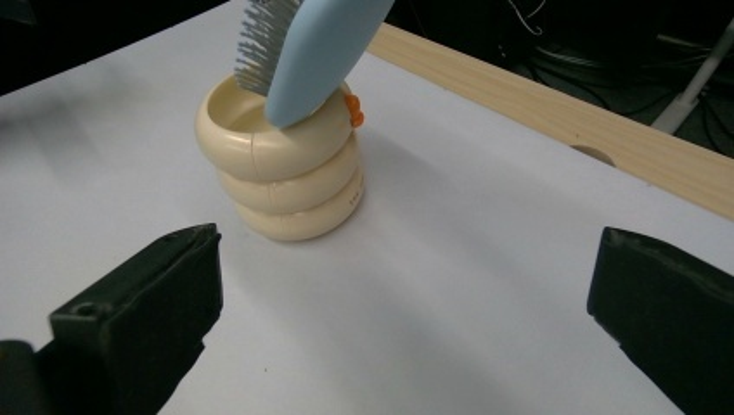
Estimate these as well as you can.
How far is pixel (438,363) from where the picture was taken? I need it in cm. 21.9
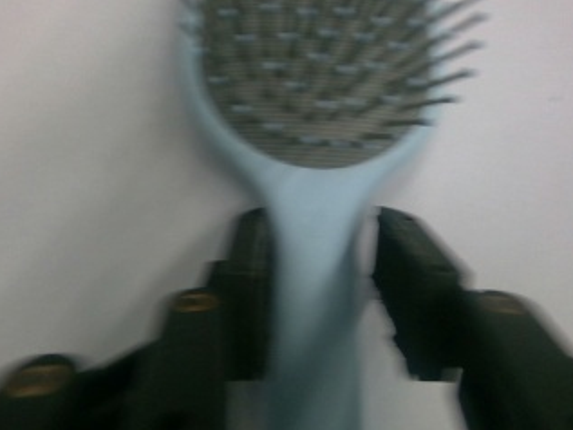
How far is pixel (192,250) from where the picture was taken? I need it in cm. 11.5
